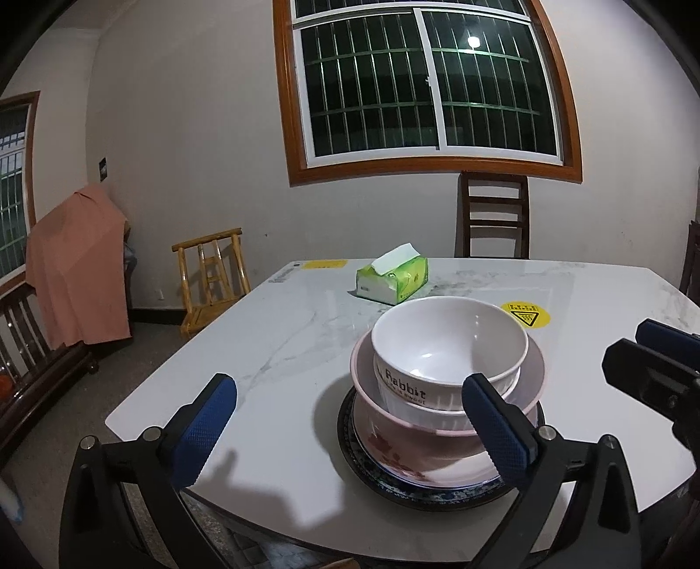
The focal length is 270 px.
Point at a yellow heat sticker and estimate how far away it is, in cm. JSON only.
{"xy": [329, 263], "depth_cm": 77.2}
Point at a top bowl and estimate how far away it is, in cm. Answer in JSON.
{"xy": [431, 342], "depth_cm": 23.0}
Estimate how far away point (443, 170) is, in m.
1.09
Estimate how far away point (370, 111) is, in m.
1.20
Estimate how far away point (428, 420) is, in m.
0.15
